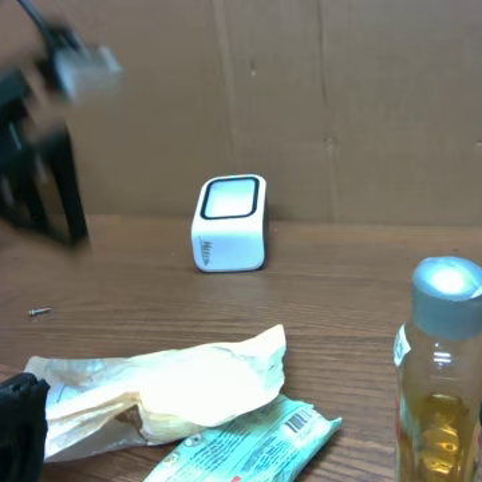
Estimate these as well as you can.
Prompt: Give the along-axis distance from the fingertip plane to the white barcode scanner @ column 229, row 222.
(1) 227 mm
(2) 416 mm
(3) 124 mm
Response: (2) 416 mm

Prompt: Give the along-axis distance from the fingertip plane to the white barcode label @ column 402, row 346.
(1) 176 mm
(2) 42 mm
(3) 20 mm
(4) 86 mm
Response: (4) 86 mm

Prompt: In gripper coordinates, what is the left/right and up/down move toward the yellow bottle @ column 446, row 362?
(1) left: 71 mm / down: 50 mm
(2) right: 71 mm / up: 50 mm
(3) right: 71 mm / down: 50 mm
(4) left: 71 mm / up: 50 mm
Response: (3) right: 71 mm / down: 50 mm

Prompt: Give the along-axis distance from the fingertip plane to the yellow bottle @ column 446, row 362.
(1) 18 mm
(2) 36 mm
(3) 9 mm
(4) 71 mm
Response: (4) 71 mm

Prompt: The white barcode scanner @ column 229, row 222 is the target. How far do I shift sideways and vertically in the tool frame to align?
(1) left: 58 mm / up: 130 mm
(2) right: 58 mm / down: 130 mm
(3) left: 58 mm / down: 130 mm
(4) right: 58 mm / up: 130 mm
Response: (3) left: 58 mm / down: 130 mm

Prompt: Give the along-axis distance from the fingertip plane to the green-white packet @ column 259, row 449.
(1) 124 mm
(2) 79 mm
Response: (1) 124 mm

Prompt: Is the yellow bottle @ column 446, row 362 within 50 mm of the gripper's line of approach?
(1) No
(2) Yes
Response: (1) No

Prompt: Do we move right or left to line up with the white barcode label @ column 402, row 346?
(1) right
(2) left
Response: (1) right

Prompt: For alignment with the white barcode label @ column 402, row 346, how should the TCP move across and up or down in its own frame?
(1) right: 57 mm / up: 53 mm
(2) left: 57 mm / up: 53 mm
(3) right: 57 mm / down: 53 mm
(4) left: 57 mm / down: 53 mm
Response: (3) right: 57 mm / down: 53 mm

